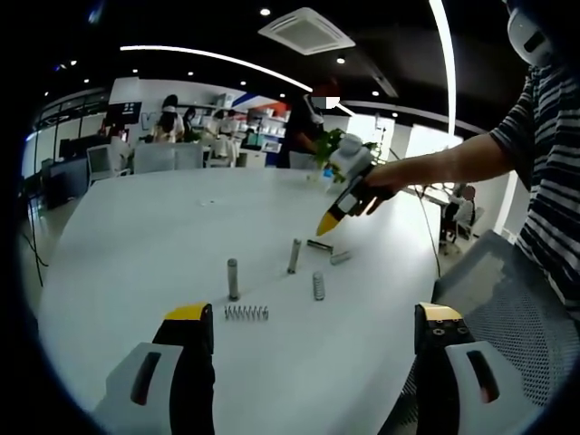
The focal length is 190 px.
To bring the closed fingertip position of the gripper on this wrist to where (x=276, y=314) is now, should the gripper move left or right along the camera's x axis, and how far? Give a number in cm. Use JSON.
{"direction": "left", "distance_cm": 3.9}

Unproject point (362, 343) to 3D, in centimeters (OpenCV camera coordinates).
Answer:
(6.8, 14.5, 19.2)

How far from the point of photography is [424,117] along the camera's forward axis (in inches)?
131.14

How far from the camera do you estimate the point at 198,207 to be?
1.554 feet

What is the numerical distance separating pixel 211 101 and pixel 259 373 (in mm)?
5500

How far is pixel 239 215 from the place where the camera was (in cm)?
47.3

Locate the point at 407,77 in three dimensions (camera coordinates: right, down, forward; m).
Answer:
(1.908, -2.727, 2.426)

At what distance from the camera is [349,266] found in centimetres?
35.1

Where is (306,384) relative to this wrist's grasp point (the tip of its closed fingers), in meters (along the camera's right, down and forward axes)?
(-0.002, 0.095, 0.019)

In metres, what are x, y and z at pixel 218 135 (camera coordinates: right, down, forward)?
(-1.497, -1.513, 2.820)

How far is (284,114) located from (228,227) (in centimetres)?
533.8

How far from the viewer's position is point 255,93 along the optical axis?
4.225 m

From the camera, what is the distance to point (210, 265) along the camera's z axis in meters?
0.271

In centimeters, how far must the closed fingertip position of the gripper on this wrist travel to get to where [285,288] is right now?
15.6

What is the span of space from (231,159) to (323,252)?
2.820m

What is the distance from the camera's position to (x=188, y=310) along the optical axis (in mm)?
84

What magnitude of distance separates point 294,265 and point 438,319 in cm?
24.0

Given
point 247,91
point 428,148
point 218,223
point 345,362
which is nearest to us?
point 345,362

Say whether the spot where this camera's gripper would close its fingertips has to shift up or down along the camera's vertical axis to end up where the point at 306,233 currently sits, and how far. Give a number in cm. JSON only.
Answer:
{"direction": "up", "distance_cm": 3.4}

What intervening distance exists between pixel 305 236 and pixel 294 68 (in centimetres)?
443.2

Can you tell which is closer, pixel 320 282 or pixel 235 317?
pixel 235 317

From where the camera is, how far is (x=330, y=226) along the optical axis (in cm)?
35.1

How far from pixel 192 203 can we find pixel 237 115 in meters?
4.788

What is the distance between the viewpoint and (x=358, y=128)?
456.1 centimetres

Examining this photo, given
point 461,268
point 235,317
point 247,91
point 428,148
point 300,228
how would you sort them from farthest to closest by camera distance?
point 247,91 > point 428,148 > point 300,228 > point 461,268 > point 235,317

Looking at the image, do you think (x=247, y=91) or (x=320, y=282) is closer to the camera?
(x=320, y=282)
